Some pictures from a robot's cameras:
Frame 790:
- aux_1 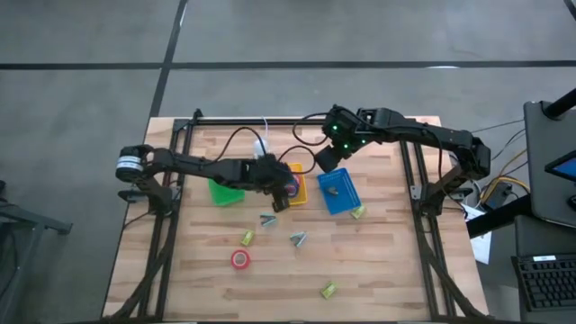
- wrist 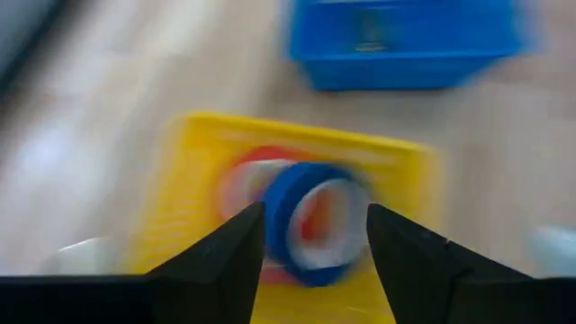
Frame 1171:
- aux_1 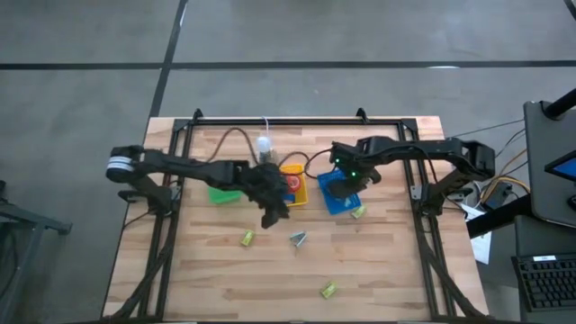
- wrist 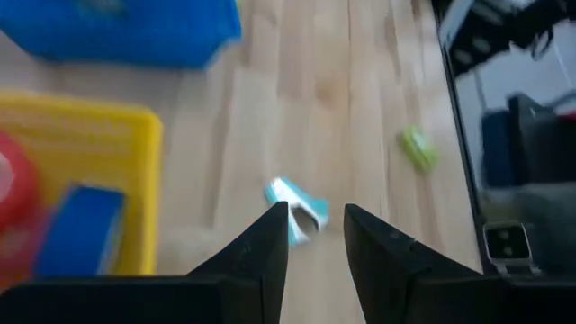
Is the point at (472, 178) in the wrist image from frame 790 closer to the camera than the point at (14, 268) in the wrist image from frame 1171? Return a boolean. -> False
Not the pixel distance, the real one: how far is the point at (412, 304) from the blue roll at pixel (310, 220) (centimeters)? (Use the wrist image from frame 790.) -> About 7.8 cm.
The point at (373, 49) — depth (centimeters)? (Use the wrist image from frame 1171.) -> About 38.5 cm.
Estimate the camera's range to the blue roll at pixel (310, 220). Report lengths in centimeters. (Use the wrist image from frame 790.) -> About 15.0 cm.
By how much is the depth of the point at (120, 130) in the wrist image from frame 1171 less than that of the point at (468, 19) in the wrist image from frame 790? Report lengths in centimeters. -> 5.6 cm.
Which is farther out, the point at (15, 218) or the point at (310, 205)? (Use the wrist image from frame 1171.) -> The point at (310, 205).
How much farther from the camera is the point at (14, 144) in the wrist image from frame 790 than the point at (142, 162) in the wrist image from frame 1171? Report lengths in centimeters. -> 8.1 cm.
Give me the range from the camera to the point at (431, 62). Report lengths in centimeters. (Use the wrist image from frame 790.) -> About 19.6 cm.
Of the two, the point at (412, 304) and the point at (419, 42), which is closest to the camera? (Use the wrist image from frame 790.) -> The point at (412, 304).
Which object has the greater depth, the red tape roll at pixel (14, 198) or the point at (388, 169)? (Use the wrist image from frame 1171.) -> The point at (388, 169).
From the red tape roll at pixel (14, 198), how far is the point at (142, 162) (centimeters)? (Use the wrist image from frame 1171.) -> About 5.8 cm.
